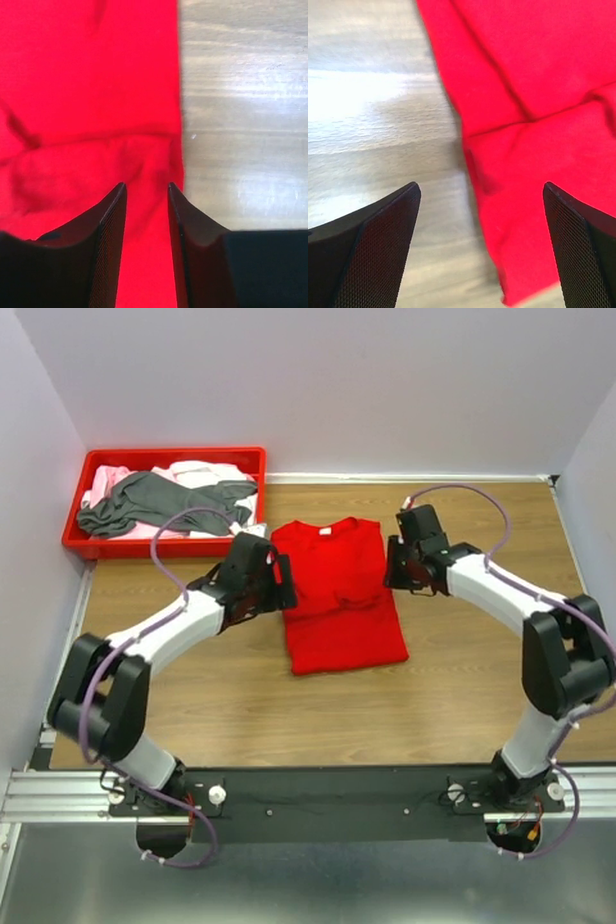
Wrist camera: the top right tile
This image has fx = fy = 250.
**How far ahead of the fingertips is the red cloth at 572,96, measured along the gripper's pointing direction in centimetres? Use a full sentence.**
The red cloth at 572,96 lies ahead of the gripper tips, along the gripper axis, by 10.8 cm.

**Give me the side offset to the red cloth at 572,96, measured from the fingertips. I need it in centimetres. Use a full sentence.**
The left-right offset of the red cloth at 572,96 with respect to the end effector is 8.1 cm to the right.

